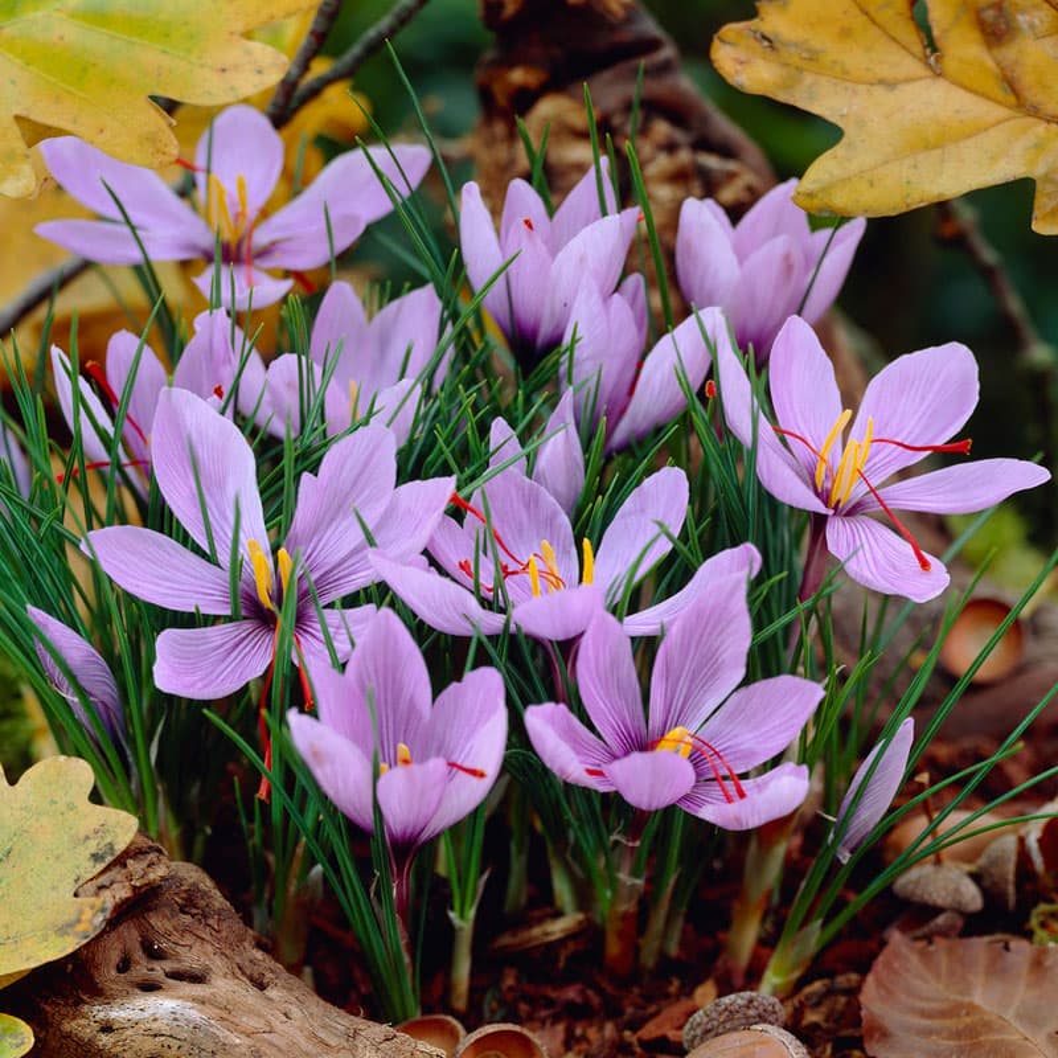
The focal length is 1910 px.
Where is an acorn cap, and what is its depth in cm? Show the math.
Pixel: (732, 1016)
Edge pixels: (684, 1030), (780, 1003)
Span in the image = √((780 - 684)² + (1030 - 1003)²) = 100 px
Physical span ≈ 1.8 cm
Depth = focal length · physical span / span in the image = 1910 · 1.8 / 100 = 34.4 cm
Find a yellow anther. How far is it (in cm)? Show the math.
Pixel: (831, 445)
Edge pixels: (816, 487), (847, 407)
Span in the image = √((847 - 816)² + (487 - 407)²) = 86 px
Physical span ≈ 1.5 cm
Depth = focal length · physical span / span in the image = 1910 · 1.5 / 86 = 33.3 cm
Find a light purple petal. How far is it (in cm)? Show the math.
Pixel: (960, 487)
Edge pixels: (857, 505), (1049, 471)
Span in the image = √((1049 - 857)² + (505 - 471)²) = 195 px
Physical span ≈ 3.5 cm
Depth = focal length · physical span / span in the image = 1910 · 3.5 / 195 = 34.3 cm
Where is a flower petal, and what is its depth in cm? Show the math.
Pixel: (160, 570)
Edge pixels: (87, 536), (230, 602)
Span in the image = √((230 - 87)² + (602 - 536)²) = 157 px
Physical span ≈ 2.7 cm
Depth = focal length · physical span / span in the image = 1910 · 2.7 / 157 = 32.8 cm
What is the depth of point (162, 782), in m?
0.37
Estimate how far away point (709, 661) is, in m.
0.32
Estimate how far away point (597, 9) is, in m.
0.51
